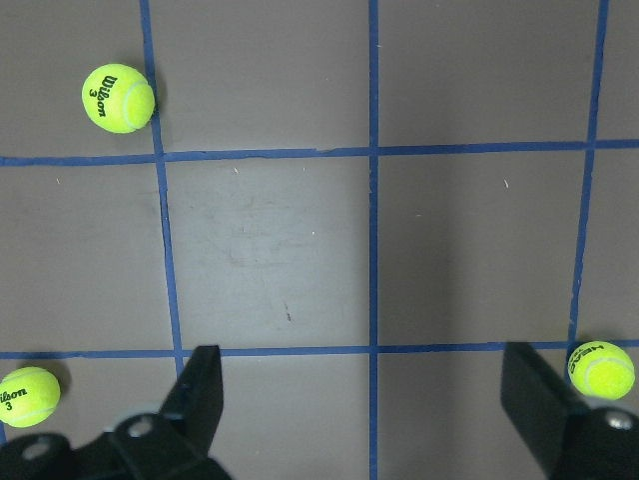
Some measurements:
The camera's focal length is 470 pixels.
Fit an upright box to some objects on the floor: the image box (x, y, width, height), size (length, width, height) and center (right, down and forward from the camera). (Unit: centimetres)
- yellow tennis ball: [82, 64, 73, 69]; [6.2, 5.8, 6.2]; [-19.9, -14.3, 48.0] cm

